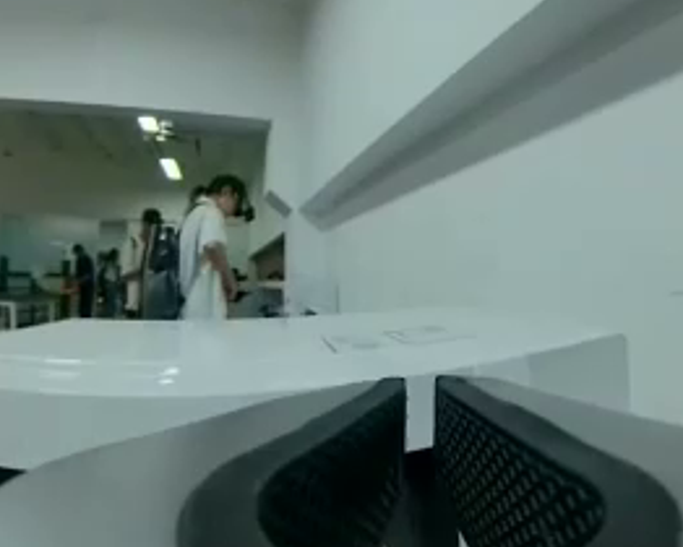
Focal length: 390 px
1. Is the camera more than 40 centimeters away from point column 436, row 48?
yes
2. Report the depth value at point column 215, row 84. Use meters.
Roughly 2.466 meters.
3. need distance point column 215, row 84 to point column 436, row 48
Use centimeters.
I get 211.0 centimeters.
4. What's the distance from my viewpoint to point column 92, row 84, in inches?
It's roughly 88.4 inches from the lens.
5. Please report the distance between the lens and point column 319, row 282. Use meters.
That's 2.168 meters.
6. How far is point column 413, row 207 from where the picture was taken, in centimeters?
Close to 134.6 centimeters.
